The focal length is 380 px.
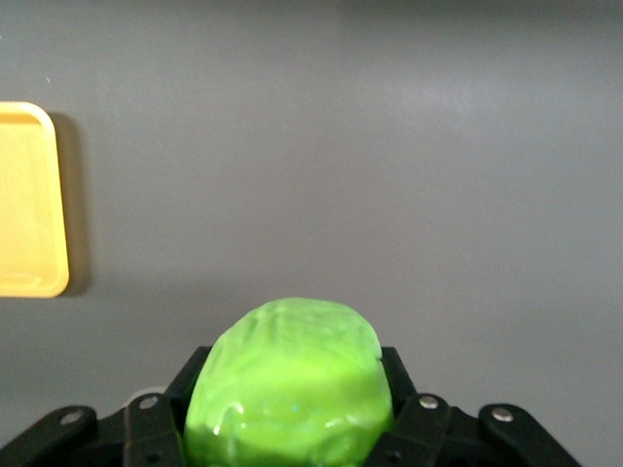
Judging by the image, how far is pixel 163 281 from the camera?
0.55m

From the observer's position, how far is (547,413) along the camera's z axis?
55.8 centimetres

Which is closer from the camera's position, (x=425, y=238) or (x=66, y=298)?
(x=425, y=238)

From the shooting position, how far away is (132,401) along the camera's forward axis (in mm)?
112

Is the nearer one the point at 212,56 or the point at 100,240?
the point at 212,56

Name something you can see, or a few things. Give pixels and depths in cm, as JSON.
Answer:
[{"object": "apple", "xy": [289, 384], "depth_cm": 10.3}]

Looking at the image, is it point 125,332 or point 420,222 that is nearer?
point 420,222

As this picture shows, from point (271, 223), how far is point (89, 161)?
26.8 cm

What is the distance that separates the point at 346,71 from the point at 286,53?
0.264 ft

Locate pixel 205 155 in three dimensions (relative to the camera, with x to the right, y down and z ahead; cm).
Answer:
(-14.8, -10.9, 51.3)

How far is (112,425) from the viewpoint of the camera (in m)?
0.11

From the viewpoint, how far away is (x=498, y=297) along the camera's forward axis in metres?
0.53

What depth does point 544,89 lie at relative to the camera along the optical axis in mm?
484

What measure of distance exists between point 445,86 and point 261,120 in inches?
9.65

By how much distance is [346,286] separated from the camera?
0.54 meters

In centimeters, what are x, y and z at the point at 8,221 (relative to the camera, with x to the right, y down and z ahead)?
(-44.0, -2.0, 53.7)

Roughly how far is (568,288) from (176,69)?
0.62 metres

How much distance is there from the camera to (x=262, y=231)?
52.8cm
